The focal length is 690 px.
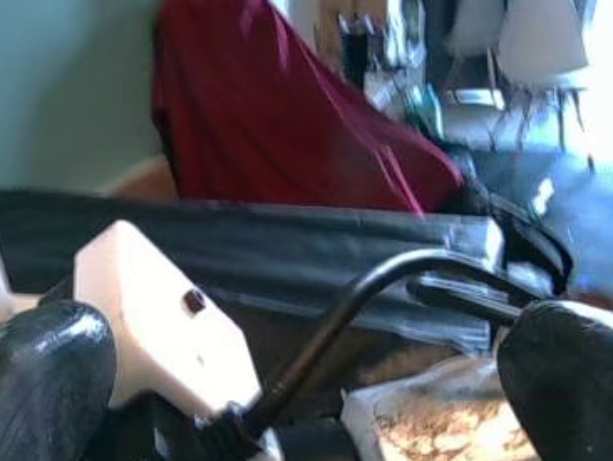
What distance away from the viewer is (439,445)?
0.179 m

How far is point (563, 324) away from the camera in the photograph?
92mm

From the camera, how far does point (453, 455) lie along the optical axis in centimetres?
17.7

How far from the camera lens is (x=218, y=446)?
0.478ft

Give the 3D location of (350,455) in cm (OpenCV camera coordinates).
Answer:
(1.2, 6.0, 18.0)

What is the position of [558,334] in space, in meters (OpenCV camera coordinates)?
(0.033, 0.014, 0.092)

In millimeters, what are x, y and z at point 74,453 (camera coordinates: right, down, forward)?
(-30, 29, 85)

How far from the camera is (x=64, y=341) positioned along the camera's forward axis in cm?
8.2

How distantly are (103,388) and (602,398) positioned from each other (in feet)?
0.217

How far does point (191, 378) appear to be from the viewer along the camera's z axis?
0.148 metres

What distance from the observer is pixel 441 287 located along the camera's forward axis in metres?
0.212

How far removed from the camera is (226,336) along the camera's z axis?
195mm

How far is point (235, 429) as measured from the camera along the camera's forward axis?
0.145 m
